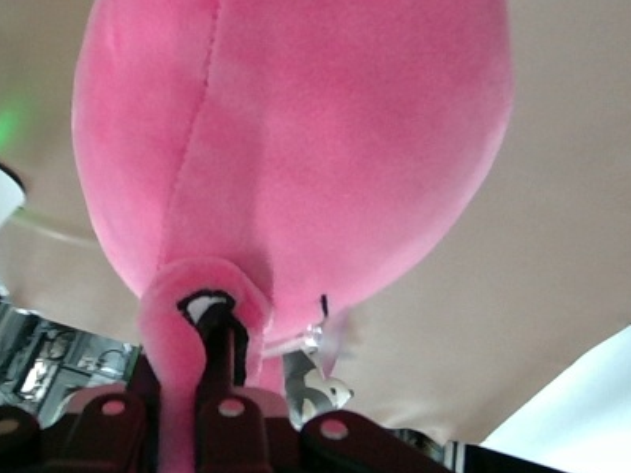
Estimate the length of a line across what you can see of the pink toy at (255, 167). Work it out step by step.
True size ≈ 12.6 cm
Edges: (87, 201), (507, 117)
Size in the image = √((507 - 87)² + (201 - 117)²) = 428 px
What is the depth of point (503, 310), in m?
0.909
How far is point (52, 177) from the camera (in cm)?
102.0
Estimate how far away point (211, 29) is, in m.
0.159
